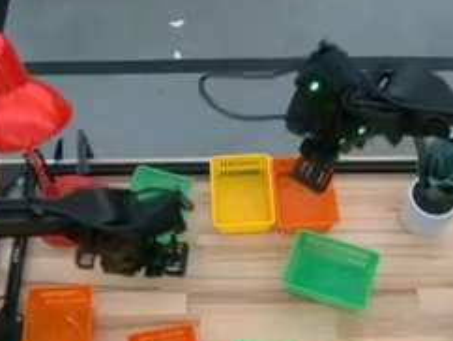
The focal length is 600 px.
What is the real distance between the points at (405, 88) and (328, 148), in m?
0.19
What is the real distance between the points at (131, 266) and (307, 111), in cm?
36.2
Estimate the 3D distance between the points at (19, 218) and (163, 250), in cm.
27.3
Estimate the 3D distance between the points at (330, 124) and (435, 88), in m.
0.16
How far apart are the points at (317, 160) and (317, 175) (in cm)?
2.1
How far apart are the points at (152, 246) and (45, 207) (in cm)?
24.4
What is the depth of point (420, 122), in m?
0.70
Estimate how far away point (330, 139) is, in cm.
84.0
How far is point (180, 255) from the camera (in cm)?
94.9
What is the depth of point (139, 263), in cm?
94.3
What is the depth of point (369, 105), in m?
0.71
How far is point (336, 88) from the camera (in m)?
0.74
